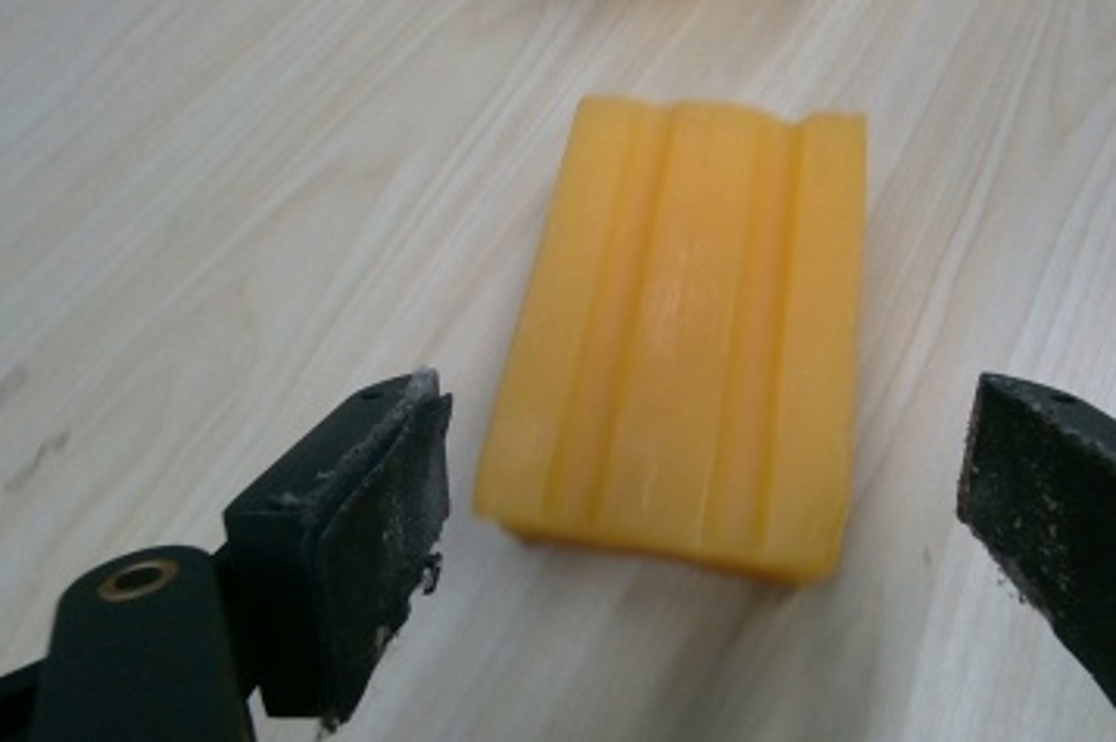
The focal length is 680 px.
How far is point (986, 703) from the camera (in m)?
0.135
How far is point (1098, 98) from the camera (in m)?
0.195
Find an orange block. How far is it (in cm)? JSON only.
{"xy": [687, 325], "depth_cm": 13.9}
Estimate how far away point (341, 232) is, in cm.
19.5
